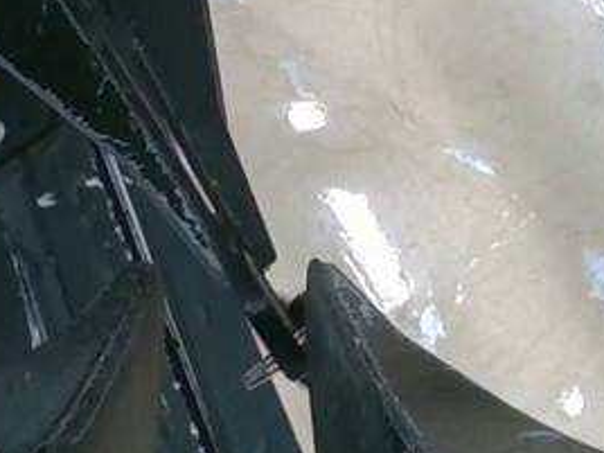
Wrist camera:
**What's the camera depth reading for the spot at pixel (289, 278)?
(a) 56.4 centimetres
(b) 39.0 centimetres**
b

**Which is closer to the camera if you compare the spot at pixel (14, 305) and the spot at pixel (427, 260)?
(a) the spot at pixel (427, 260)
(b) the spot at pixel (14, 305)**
a

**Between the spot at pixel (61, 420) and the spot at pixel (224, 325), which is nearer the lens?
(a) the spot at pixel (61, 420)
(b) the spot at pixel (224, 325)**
a

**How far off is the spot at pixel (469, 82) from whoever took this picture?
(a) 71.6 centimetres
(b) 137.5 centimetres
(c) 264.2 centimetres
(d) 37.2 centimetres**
d

